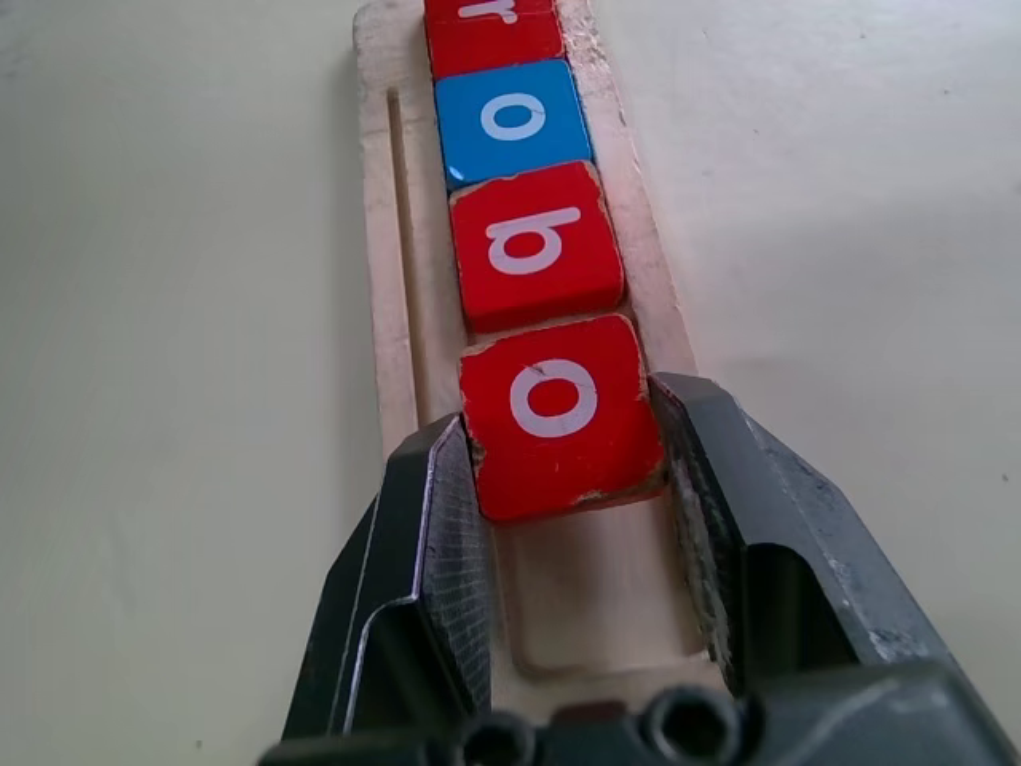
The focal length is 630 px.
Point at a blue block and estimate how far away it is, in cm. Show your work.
Pixel: (512, 120)
Edges: (441, 135), (580, 105)
Apparent size = sqrt((580 - 441)^2 + (135 - 105)^2) = 142 px
Real size: about 3.0 cm
Distance = focal length * real size / apparent size = 630 * 3.0 / 142 = 13.3 cm
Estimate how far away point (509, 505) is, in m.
0.095
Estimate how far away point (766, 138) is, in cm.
14.3
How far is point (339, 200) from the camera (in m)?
0.147
